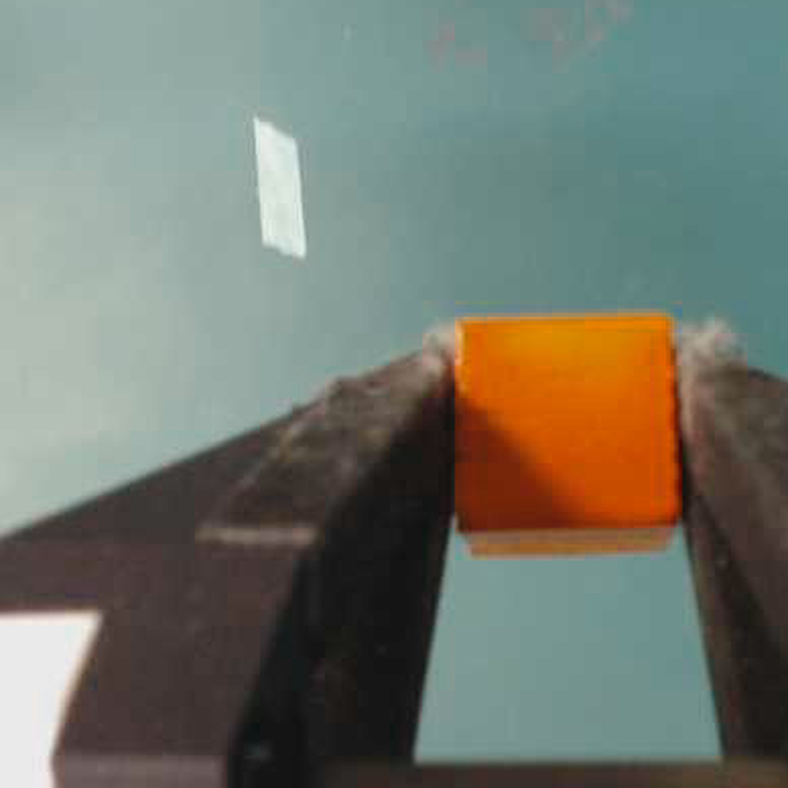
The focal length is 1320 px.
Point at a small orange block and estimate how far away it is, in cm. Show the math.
Location: (565, 413)
Opposite edges: (457, 434), (675, 434)
Size in pixels = 675 - 457 = 218 px
Physical size ≈ 2.5 cm
Depth = focal length × physical size / size in pixels = 1320 × 2.5 / 218 = 15.1 cm
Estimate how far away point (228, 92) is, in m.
0.354
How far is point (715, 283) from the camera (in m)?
0.324
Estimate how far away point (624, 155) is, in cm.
34.0
